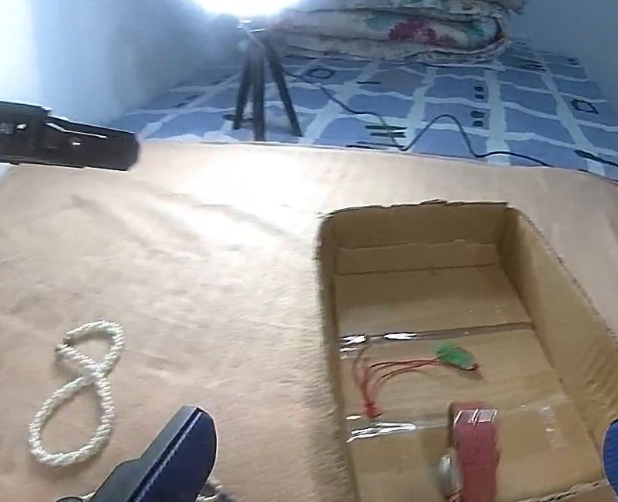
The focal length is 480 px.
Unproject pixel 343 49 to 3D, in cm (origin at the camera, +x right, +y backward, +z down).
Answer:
(7.2, -114.9, -51.4)

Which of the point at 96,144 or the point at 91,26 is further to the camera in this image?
the point at 91,26

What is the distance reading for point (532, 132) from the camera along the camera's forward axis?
2.400 ft

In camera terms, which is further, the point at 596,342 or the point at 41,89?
the point at 41,89

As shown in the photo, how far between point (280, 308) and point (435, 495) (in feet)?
0.661

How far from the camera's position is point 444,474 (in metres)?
0.248

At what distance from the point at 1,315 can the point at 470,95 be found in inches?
34.77

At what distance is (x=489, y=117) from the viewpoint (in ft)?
2.614

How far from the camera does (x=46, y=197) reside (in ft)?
1.981

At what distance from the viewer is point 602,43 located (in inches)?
51.06

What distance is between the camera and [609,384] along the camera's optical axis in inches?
9.68

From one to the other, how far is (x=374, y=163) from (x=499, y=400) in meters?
0.375

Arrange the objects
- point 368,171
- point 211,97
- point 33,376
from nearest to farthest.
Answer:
point 33,376
point 368,171
point 211,97

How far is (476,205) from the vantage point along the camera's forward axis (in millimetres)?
390

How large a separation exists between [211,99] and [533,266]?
0.779 m

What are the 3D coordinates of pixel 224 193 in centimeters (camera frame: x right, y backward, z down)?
(-10.2, -56.5, -6.9)

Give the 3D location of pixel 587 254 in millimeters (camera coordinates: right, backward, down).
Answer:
(278, -424, 1)

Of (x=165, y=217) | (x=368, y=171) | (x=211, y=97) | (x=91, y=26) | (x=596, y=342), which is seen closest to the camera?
(x=596, y=342)

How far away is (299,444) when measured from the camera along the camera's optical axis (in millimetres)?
288

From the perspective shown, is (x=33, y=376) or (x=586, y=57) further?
(x=586, y=57)

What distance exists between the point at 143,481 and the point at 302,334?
0.946 ft

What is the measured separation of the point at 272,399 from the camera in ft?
1.049

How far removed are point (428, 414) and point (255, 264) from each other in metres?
0.221
